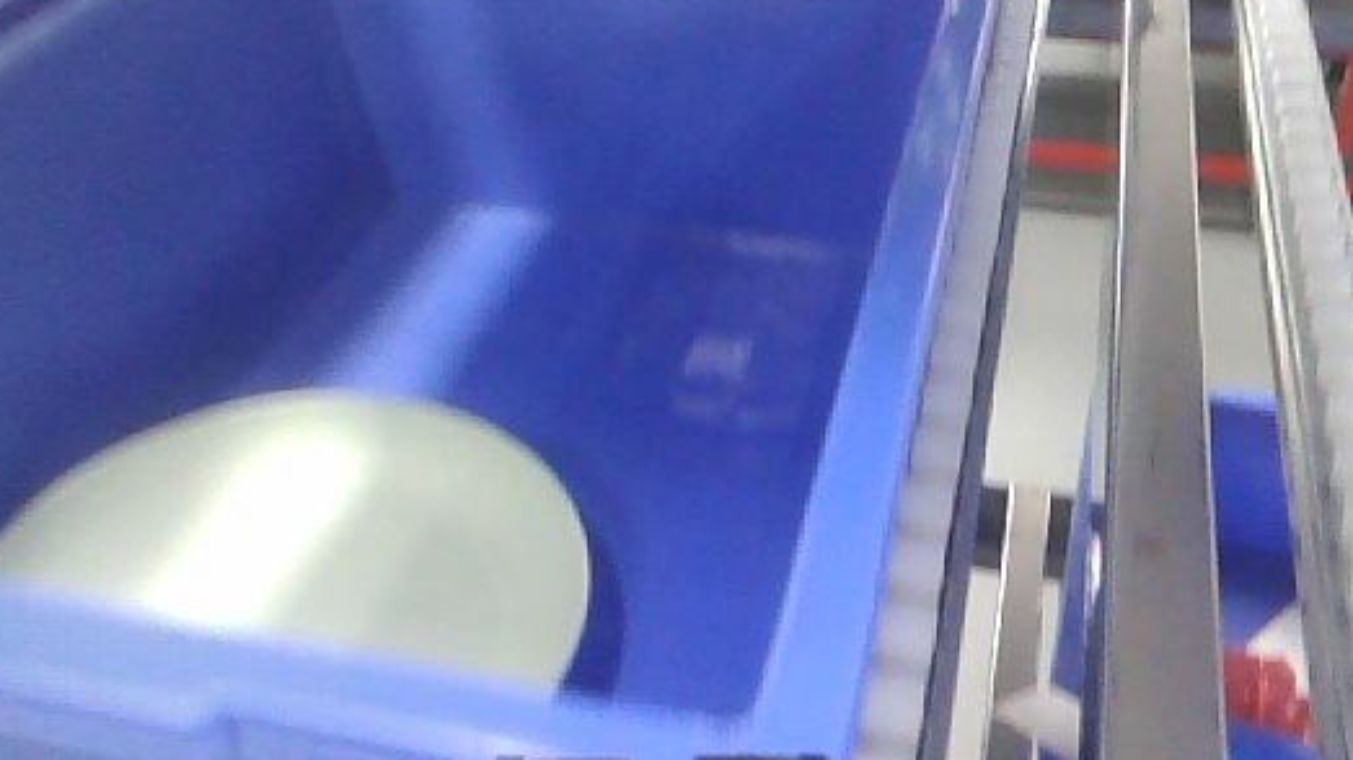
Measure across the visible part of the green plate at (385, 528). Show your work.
True size: about 20.5 cm
Opposite edges: (71, 470), (590, 566)
Size in the image = sqrt((590 - 71)^2 + (566 - 470)^2) = 528 px
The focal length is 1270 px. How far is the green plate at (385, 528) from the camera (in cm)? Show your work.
Distance = focal length * true size / size in the image = 1270 * 20.5 / 528 = 49.3 cm
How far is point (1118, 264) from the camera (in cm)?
59.9
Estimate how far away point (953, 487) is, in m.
0.543
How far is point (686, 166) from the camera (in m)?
0.653
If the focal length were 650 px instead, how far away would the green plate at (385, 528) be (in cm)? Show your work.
Distance = focal length * true size / size in the image = 650 * 20.5 / 528 = 25.2 cm
